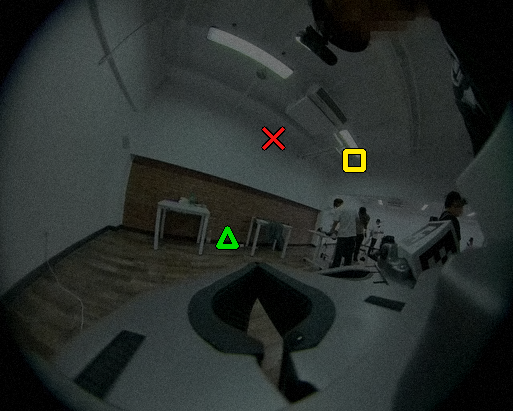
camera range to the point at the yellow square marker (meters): 3.43
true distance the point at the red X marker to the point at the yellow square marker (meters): 3.05
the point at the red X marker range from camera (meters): 2.89
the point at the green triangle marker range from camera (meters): 2.69
